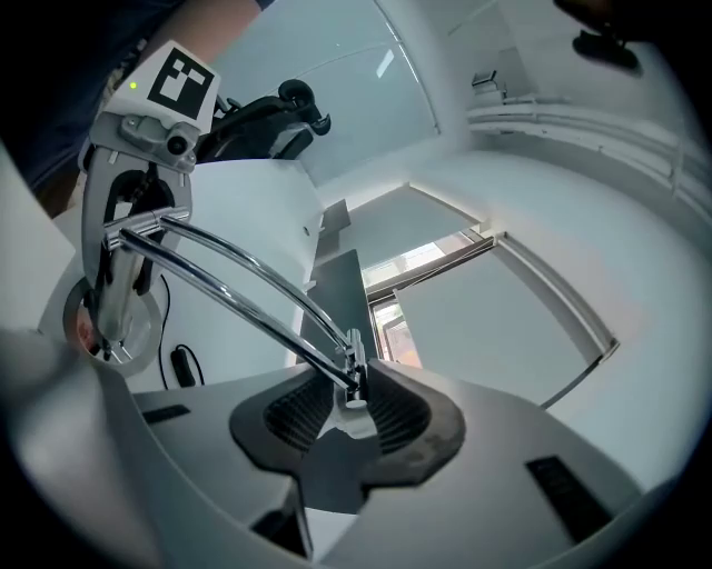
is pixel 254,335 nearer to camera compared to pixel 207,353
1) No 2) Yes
1) No
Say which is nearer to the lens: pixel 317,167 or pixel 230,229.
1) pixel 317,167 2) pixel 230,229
2) pixel 230,229
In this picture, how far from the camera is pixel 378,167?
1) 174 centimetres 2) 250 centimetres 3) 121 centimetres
1) 174 centimetres
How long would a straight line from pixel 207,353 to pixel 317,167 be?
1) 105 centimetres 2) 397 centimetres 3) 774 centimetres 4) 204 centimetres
4) 204 centimetres
